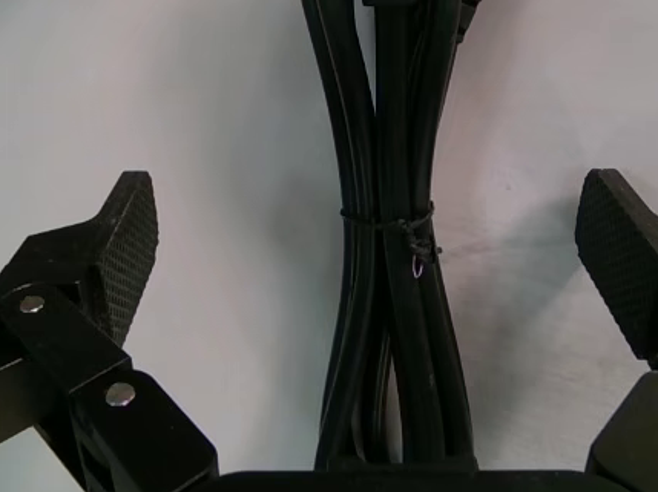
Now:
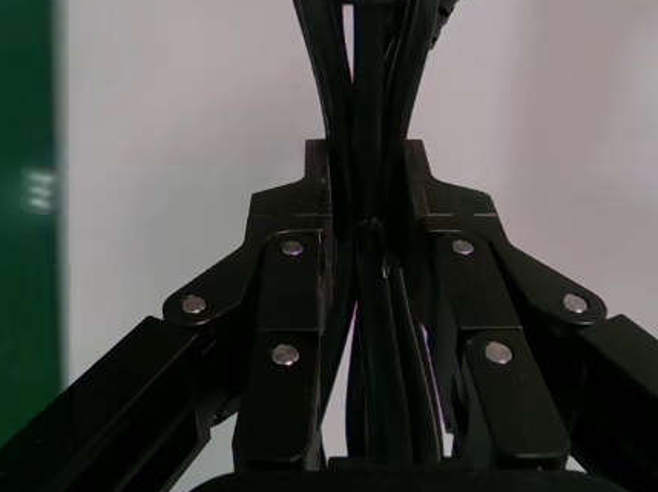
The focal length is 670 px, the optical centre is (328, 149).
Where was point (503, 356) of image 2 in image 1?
on the gripper
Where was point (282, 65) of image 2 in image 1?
out of view
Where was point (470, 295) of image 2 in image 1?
on the gripper
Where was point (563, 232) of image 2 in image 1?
[291, 360]
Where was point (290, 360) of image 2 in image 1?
on the gripper
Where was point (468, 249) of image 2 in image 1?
on the gripper
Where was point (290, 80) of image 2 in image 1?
out of view
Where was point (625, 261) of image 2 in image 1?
hidden
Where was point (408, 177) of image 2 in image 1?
on the gripper
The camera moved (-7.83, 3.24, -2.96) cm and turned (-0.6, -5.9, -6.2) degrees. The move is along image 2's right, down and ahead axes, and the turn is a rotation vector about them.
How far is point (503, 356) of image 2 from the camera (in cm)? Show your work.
Match in image 1: it moves with the camera, so can't triangulate
Depth by eye ≈ 9.1 cm
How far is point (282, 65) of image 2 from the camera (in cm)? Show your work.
Match in image 1: out of view, so can't triangulate
Depth by eye ≈ 27.6 cm
